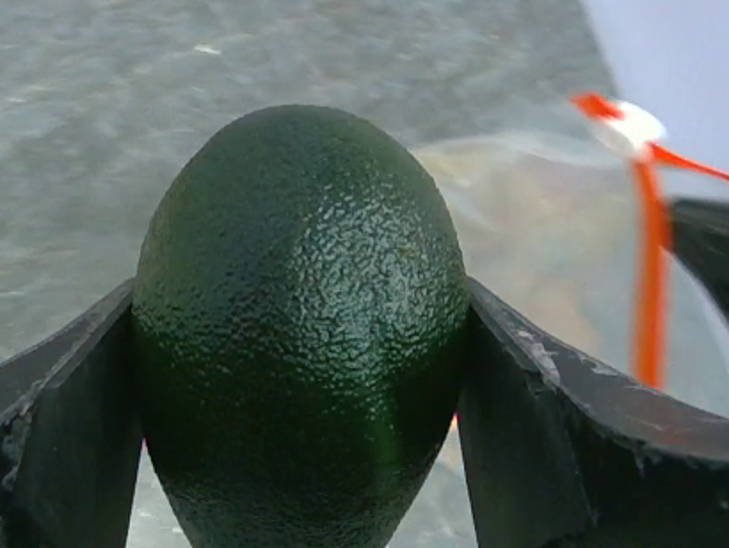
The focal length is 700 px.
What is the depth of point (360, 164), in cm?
11.4
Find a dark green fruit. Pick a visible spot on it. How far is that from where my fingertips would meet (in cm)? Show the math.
Where the fingertips would meet: pixel (300, 291), depth ≈ 14.9 cm
Dark green fruit: pixel (297, 346), depth ≈ 10.3 cm
Forward = object depth - fingertip depth = 10.3 - 14.9 = -4.6 cm
Right of the fingertips ≈ 0.0 cm
Down from the fingertips ≈ 0.2 cm
Total distance = sqrt(forward^2 + right^2 + down^2) = sqrt((-4.6)^2 + 0.0^2 + 0.2^2) = 4.6 cm
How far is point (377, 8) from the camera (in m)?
0.565
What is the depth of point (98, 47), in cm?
42.2
